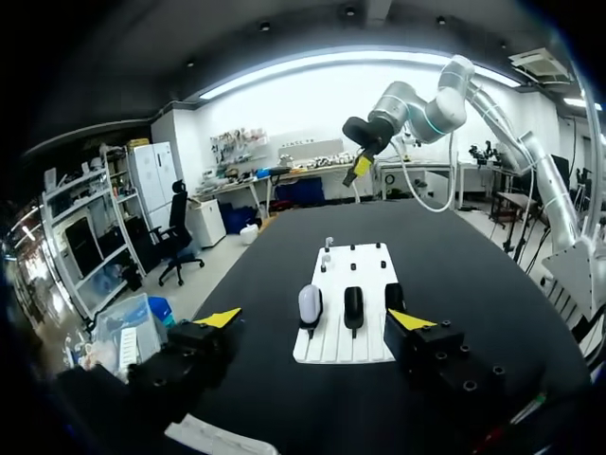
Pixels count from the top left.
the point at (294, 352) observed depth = 23.7 centimeters
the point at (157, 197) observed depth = 236.7 centimeters
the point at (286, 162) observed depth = 298.4 centimeters
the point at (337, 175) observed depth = 310.7 centimeters
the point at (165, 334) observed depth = 46.8 centimeters
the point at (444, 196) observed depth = 285.0 centimeters
